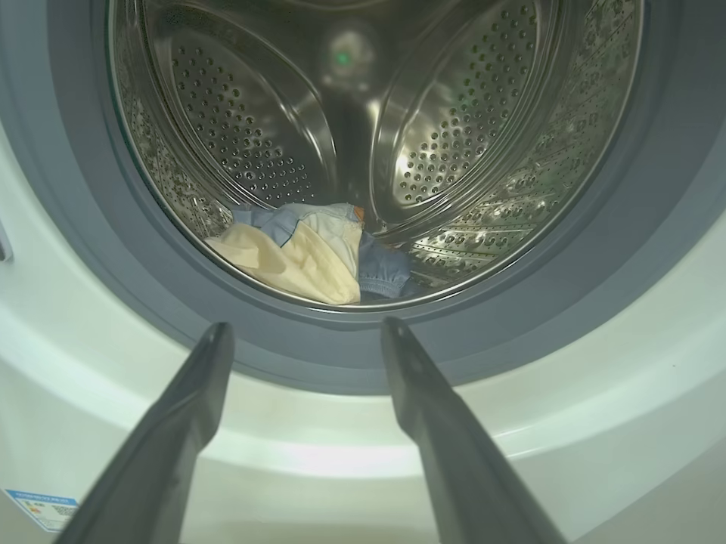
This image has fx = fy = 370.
[INFO] depth offset the clothes at (302, 260) relative to the grey rubber seal at (302, 355): 0.07 metres
[INFO] farther item, pixel (701, 69) vs pixel (420, 48): pixel (420, 48)
[INFO] the blue label sticker at (41, 508) depth: 0.31 metres
